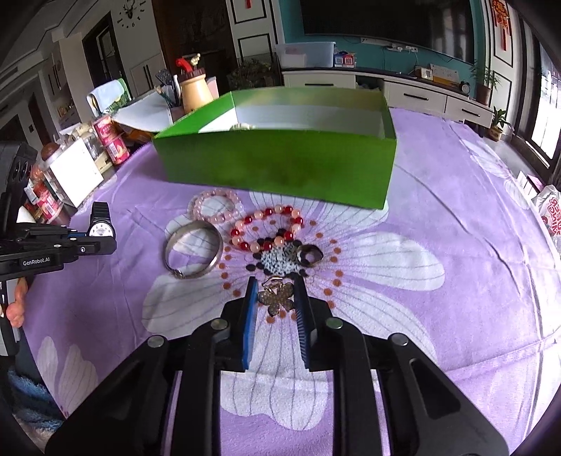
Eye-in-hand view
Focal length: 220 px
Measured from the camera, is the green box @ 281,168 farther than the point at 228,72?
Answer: nope
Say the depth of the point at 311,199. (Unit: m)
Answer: 0.215
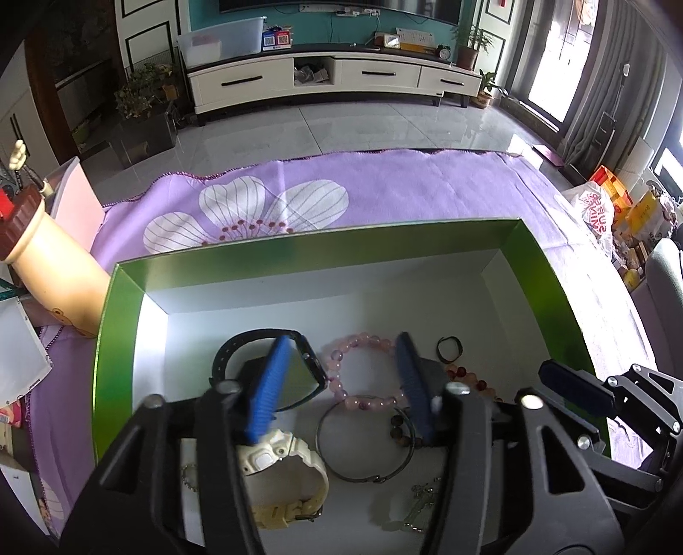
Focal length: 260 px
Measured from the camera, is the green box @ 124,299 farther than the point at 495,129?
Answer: nope
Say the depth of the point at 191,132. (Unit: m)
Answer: 1.229
